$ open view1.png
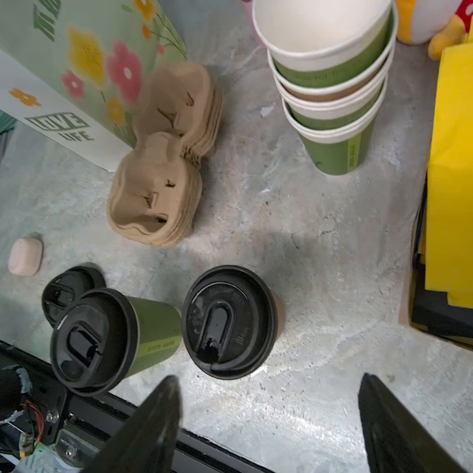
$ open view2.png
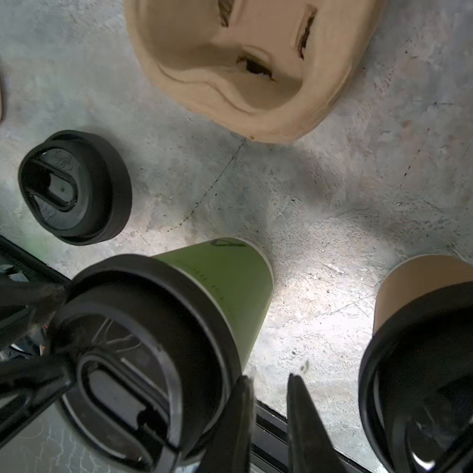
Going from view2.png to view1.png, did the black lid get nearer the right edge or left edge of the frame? right edge
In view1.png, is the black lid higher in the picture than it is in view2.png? no
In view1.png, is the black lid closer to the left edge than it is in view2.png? no
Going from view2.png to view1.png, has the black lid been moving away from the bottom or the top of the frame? the top
